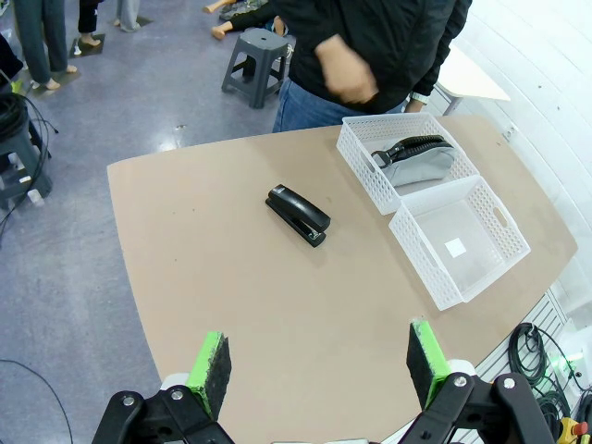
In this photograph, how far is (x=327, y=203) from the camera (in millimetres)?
617

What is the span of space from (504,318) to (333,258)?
0.40 m

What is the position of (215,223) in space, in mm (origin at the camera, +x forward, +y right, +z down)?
(530, -141, -26)

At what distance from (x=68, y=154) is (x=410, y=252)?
6.114 ft

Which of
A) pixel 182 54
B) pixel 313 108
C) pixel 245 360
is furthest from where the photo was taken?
pixel 182 54

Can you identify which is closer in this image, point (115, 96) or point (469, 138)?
point (469, 138)

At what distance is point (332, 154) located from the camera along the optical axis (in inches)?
27.16

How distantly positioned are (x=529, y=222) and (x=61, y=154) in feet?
7.22

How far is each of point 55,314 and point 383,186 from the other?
1.40m

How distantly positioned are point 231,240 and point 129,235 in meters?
0.17

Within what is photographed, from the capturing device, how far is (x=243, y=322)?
0.46 meters

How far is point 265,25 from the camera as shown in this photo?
239.2 centimetres

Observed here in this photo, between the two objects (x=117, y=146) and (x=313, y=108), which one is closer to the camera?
(x=313, y=108)

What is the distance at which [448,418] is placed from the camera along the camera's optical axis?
81 mm

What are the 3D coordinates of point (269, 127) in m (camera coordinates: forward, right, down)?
(1.998, -0.206, -0.701)

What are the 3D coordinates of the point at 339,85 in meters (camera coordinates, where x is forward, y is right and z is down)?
(0.650, 0.079, -0.324)

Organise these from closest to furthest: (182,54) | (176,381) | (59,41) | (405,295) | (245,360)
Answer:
(176,381) < (245,360) < (405,295) < (59,41) < (182,54)

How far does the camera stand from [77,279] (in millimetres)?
1247

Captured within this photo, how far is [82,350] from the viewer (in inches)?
43.90

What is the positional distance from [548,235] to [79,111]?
8.131 feet

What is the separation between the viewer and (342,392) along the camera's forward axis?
449mm

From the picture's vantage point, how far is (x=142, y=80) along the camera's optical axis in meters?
1.96

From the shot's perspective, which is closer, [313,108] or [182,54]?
[313,108]
